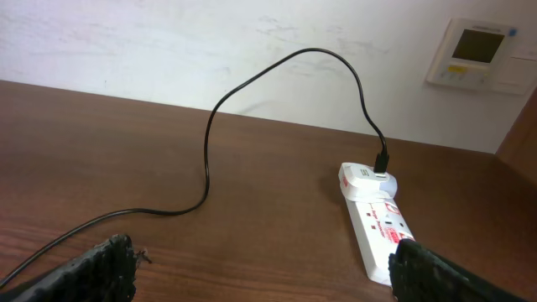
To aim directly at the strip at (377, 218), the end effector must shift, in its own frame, down.
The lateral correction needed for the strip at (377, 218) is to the right.
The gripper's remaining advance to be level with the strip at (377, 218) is 7.9 in.
